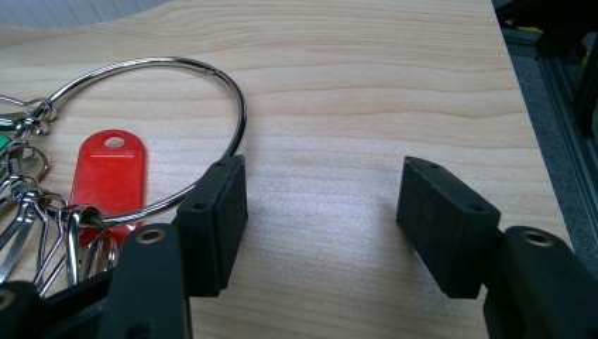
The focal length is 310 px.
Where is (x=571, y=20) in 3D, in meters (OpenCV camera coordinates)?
(0.937, -0.509, 1.047)

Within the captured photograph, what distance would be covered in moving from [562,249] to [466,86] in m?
0.10

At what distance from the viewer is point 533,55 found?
1169 mm

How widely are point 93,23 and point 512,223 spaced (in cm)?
21.2

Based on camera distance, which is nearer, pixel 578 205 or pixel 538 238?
pixel 538 238

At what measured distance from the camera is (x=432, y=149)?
0.12m

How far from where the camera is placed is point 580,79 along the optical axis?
1.02 m

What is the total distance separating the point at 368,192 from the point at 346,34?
0.289 ft

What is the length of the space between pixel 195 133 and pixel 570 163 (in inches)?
46.93

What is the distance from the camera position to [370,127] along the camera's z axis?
12.7 cm

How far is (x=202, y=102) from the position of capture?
0.13m

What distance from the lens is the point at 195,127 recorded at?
4.98 inches

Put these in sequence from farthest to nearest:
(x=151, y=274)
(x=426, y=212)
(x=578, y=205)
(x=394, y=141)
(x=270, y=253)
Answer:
1. (x=578, y=205)
2. (x=394, y=141)
3. (x=270, y=253)
4. (x=426, y=212)
5. (x=151, y=274)

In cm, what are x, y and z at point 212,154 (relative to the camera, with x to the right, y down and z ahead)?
(-3.4, -0.6, 12.0)

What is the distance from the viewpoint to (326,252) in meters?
0.10

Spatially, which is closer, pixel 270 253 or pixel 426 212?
pixel 426 212

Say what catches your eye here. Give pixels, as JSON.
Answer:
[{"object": "key ring", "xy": [151, 133]}]

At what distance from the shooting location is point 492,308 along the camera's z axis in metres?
0.06
